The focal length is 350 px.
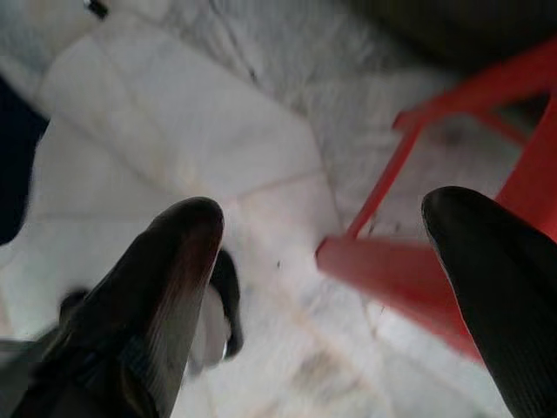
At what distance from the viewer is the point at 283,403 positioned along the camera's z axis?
24.10 inches

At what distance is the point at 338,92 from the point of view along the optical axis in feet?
1.947

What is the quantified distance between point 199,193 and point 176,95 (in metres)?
0.171

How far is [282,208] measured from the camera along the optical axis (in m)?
0.598

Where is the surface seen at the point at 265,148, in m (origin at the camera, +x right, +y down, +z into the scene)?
(-0.024, -0.097, 0.595)

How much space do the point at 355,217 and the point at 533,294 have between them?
54.2cm

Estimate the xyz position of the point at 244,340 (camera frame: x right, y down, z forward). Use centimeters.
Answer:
(-6.0, 23.3, 60.3)

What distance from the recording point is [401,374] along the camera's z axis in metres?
0.622

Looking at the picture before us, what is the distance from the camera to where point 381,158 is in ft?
1.959

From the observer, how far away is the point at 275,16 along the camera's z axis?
58.8 cm

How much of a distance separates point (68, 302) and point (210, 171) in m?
0.327

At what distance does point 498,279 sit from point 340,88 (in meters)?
0.567

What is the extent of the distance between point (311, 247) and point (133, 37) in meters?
0.465

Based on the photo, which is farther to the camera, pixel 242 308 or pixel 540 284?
pixel 242 308

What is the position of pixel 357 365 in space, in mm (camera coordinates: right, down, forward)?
(136, 281, 617)

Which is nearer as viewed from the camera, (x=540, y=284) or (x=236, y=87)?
(x=540, y=284)

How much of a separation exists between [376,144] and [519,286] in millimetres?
558

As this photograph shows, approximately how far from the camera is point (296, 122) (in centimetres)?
59.5

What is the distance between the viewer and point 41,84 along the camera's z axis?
22.97 inches

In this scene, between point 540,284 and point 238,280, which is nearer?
point 540,284

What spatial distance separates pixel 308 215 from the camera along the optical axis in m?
0.599
